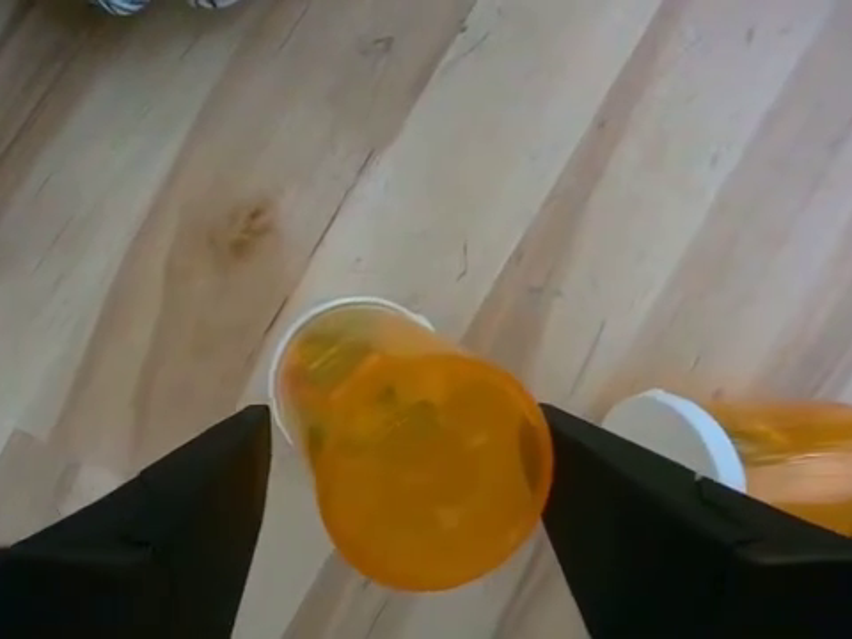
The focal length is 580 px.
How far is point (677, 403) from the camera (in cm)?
14.3
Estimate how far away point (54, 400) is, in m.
0.139
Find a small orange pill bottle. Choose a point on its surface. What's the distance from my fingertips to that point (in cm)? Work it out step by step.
Where the fingertips would meet: pixel (403, 425), depth ~ 11.0 cm
Small orange pill bottle: pixel (416, 451), depth ~ 8.5 cm
Ahead = object depth - fingertip depth = 8.5 - 11.0 = -2.5 cm
Right of the fingertips ~ 0.0 cm
Down from the fingertips ~ 0.0 cm
Straight-line distance = sqrt(ahead**2 + right**2 + down**2) = sqrt((-2.5)**2 + 0.0**2 + 0.0**2) = 2.5 cm
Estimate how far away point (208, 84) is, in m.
0.135
